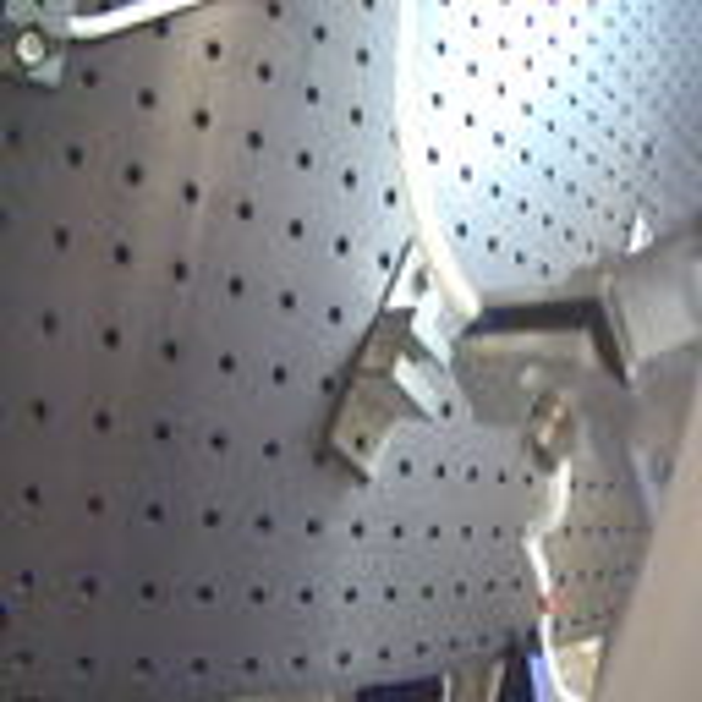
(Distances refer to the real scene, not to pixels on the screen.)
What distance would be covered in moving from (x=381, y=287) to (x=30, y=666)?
0.200 m

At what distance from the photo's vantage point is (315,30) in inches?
10.14

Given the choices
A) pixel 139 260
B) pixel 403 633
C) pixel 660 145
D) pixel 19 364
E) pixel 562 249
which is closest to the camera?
pixel 19 364

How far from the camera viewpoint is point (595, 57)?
0.387m

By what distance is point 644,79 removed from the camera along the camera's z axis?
1.415ft

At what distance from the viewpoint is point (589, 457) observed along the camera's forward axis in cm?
37.7

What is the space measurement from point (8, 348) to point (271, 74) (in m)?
0.142

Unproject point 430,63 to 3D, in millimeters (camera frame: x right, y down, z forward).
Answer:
(40, -118, 294)

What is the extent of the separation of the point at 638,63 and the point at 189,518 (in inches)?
17.23

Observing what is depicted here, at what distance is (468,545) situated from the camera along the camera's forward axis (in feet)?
1.016

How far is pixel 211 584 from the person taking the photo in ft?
0.746

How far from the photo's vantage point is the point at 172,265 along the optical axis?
221mm

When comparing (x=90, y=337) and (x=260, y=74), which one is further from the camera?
(x=260, y=74)

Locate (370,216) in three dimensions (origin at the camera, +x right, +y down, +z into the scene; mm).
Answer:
(7, -50, 272)

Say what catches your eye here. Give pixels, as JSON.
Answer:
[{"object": "cable", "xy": [414, 167]}]

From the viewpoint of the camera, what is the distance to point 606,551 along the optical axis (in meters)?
0.390

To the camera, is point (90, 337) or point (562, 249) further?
point (562, 249)

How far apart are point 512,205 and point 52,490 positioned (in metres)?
0.268
